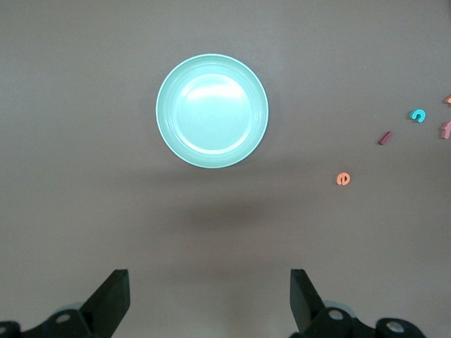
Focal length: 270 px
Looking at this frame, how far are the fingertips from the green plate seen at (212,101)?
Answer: 38.2 cm
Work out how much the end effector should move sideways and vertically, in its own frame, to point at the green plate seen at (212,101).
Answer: left by 1.8 cm, up by 16.0 cm
